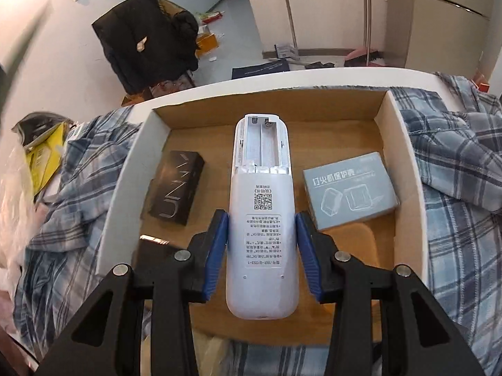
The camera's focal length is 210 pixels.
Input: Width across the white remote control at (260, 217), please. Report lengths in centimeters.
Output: about 4 centimeters
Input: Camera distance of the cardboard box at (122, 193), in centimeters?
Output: about 17 centimeters
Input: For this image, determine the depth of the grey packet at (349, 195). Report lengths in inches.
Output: about 5 inches
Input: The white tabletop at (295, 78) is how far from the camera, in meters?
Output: about 0.25 meters
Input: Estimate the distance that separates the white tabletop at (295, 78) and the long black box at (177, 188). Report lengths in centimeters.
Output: about 19 centimeters
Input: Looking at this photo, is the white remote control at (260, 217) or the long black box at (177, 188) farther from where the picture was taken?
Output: the long black box
